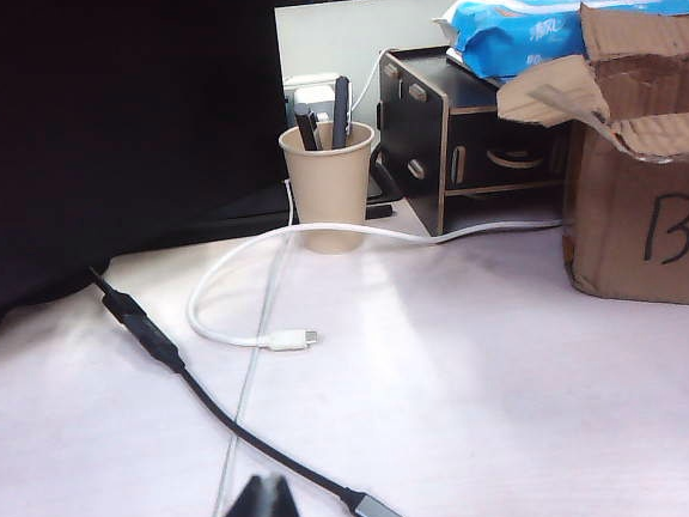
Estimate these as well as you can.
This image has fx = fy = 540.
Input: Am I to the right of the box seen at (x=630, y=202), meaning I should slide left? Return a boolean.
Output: False
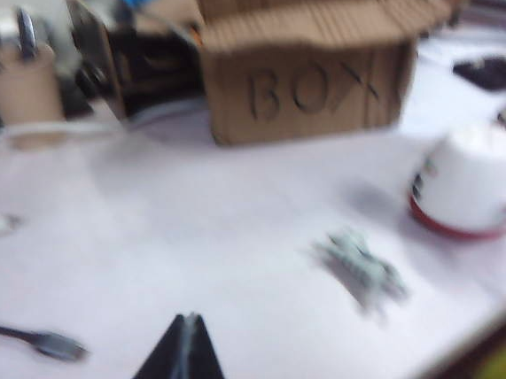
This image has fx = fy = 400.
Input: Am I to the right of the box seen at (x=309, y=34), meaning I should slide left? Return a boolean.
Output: False
